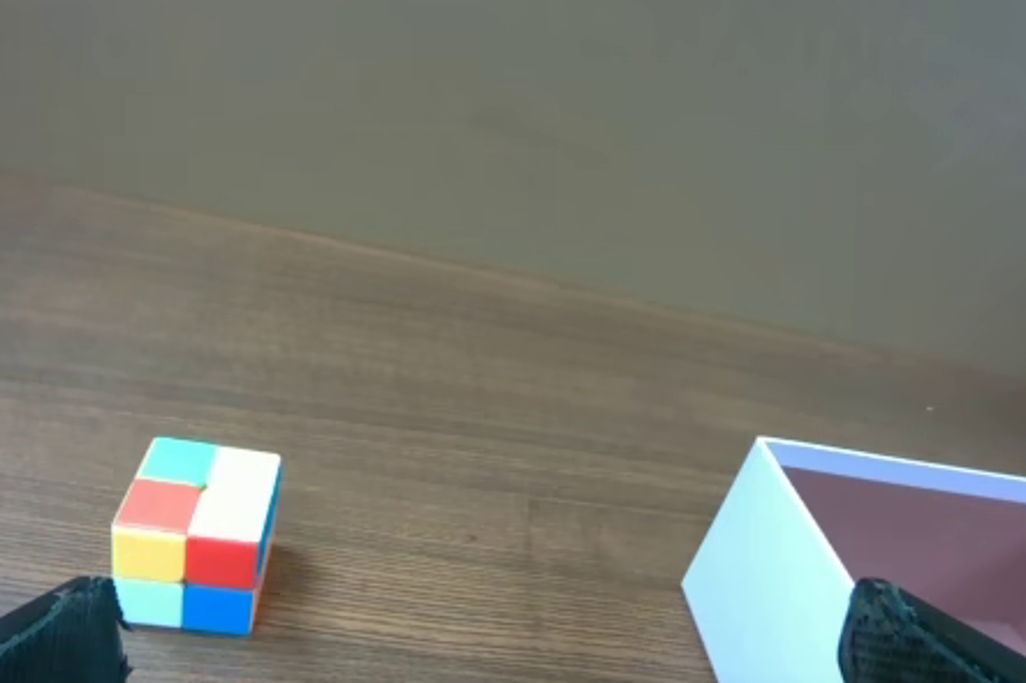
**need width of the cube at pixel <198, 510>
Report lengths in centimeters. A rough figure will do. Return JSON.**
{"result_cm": 5}

